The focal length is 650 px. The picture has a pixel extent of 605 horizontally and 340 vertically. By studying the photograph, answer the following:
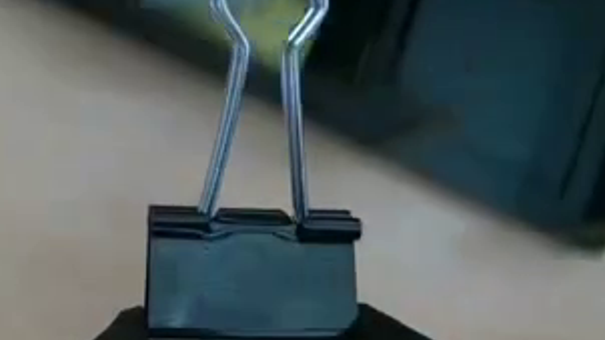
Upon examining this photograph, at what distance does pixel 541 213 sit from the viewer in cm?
21.7

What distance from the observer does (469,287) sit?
20.7 centimetres

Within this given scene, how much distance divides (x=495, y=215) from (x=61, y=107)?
0.14 metres

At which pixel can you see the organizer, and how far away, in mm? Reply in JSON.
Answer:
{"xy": [539, 39], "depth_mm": 225}

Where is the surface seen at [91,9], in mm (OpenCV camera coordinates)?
(-59, -45, 175)

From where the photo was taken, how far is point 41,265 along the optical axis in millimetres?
166

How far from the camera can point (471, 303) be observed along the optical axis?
0.679 ft

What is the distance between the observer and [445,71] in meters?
0.21

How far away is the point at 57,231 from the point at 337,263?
0.10 metres

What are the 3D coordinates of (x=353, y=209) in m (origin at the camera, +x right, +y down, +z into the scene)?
(0.014, 0.012, 0.198)

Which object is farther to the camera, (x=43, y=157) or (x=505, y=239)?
(x=505, y=239)

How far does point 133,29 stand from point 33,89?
0.03 metres

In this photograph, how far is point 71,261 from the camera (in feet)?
0.55

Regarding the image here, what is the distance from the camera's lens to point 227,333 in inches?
3.74

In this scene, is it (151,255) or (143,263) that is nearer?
(151,255)

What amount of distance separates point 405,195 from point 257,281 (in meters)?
0.11

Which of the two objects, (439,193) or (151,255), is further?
(439,193)

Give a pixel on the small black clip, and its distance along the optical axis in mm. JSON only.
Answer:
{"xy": [251, 271], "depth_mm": 99}

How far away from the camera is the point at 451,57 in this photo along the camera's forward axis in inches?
8.37
